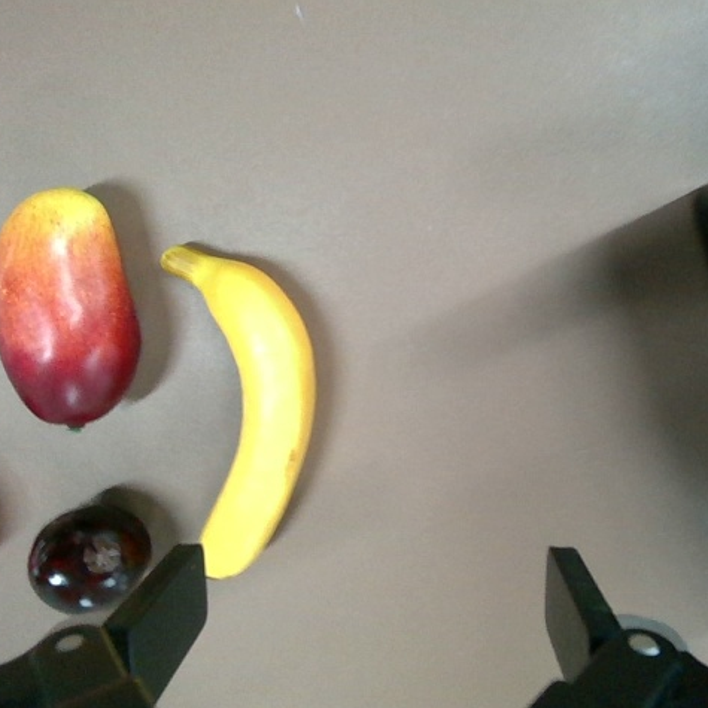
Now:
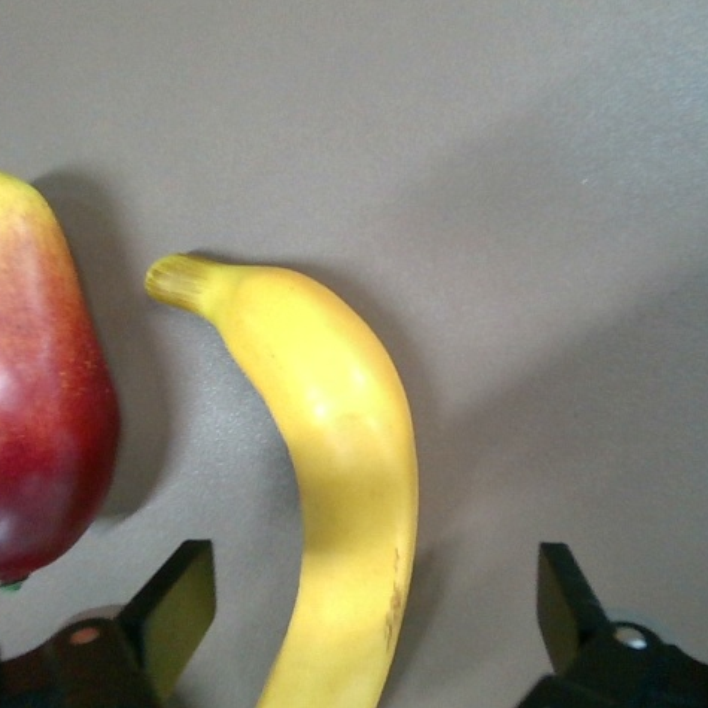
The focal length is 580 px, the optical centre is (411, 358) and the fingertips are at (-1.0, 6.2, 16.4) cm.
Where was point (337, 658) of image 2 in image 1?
[258, 485]
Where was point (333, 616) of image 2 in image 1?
[256, 461]
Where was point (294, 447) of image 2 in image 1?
[242, 368]
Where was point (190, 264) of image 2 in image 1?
[188, 254]
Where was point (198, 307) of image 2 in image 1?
[192, 280]
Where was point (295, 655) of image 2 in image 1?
[235, 482]
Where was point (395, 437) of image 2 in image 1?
[299, 367]
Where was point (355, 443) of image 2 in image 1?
[275, 369]
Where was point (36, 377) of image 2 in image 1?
[99, 315]
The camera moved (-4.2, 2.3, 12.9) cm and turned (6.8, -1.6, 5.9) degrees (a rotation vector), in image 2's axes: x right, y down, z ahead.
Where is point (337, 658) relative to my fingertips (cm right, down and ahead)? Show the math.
Same point in image 1: (258, 485)
Lens distortion: small
With the camera's turn undone = (258, 485) rotated by (-6.8, 1.6, -5.9) degrees = (288, 573)
Parallax in y = 573 - 658 = -85 px
Pixels from centre = 573 - 358 = 215 px
Depth = (focal length * move down - pixels from centre * move ahead) / parallax = (580 * 2.3 - 215 * 12.9) / (-85) = (1334 - 2773.5) / (-85) = -1439.5 / (-85) = 16.9 cm
Right of the camera = (x - centre x) * depth / focal length = (337 - 411) * 16.9 / 580 = -2.2 cm
Down from the camera = (y - centre y) * depth / focal length = (658 - 358) * 16.9 / 580 = 8.7 cm
Offset = (right, down, depth) - fingertips = (-2.2, 8.7, 16.9) - (-1.0, 6.2, 16.4) = (-1.2, 2.5, 0.5) cm
Is that point where the fingertips would close? no
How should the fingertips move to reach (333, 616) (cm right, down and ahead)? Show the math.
Same point in image 1: (256, 461)
Lens distortion: small
With the camera's turn undone = (256, 461) rotated by (-6.8, 1.6, -5.9) degrees = (284, 548)
Parallax in y = 548 - 616 = -68 px
Pixels from centre = 548 - 358 = 190 px
Depth = (focal length * move down - pixels from centre * move ahead) / parallax = (580 * 2.3 - 190 * 12.9) / (-68) = (1334 - 2451) / (-68) = -1117 / (-68) = 16.4 cm
Right of the camera = (x - centre x) * depth / focal length = (333 - 411) * 16.4 / 580 = -2.2 cm
Down from the camera = (y - centre y) * depth / focal length = (616 - 358) * 16.4 / 580 = 7.3 cm
Offset = (right, down, depth) - fingertips = (-2.2, 7.3, 16.4) - (-1.0, 6.2, 16.4) = (-1.2, 1.1, 0.0) cm
Is that point where the fingertips would close? maybe
